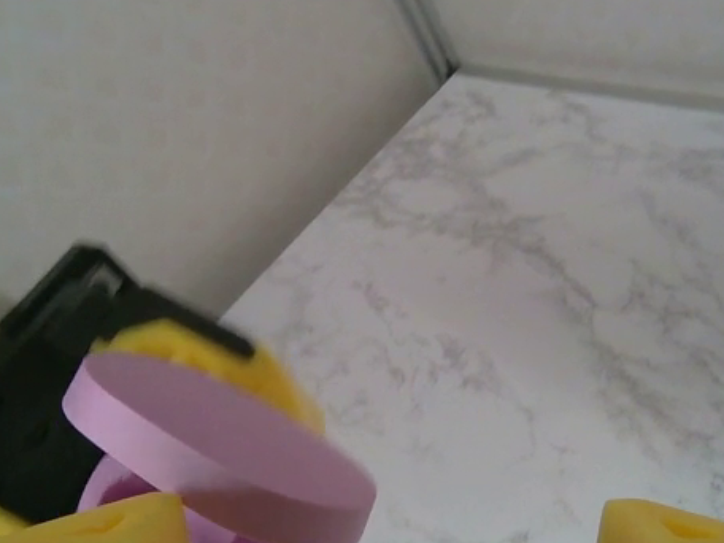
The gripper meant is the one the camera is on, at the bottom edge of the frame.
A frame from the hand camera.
[request] Am I to the right of the raised lid at (215,448), meaning I should slide left? True or false?
[reply] True
[request] What's the approach-axis offset to the raised lid at (215,448) from the fingertips, in cm?
[reply] 0.8 centimetres
[request] How far up or down in the gripper frame must the TCP shift to be aligned with the raised lid at (215,448), in cm?
[reply] 0.8 centimetres up
